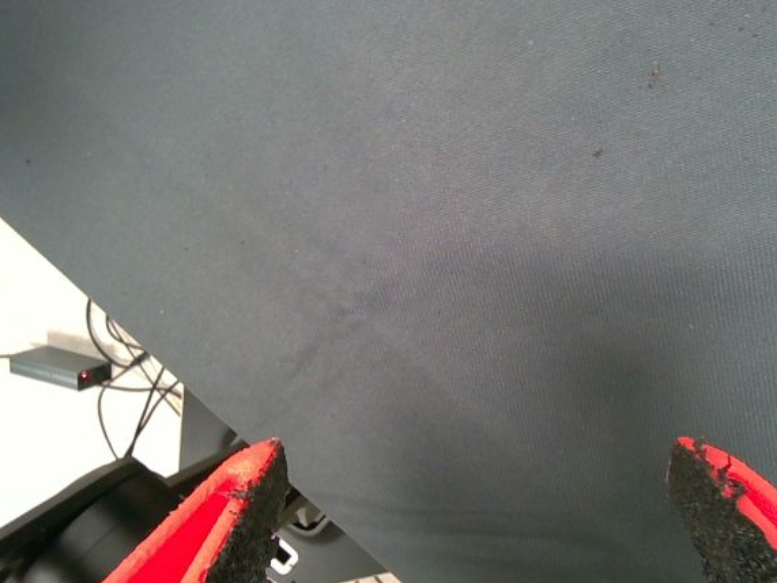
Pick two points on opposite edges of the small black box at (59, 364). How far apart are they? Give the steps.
True span ≈ 11.5 cm
Edge pixels: (54, 384), (64, 348)
Span in the image = √((64 − 54)² + (384 − 348)²) = 37 px
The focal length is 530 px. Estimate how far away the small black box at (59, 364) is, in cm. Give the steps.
Depth = focal length × true span ÷ span in the image = 530 × 11.5 ÷ 37 = 164.7 cm
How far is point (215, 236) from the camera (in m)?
0.183
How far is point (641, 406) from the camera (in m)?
0.158
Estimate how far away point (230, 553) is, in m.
0.071
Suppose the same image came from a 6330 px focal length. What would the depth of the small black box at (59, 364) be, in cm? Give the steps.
Depth = focal length × true span ÷ span in the image = 6330 × 11.5 ÷ 37 = 1967.4 cm
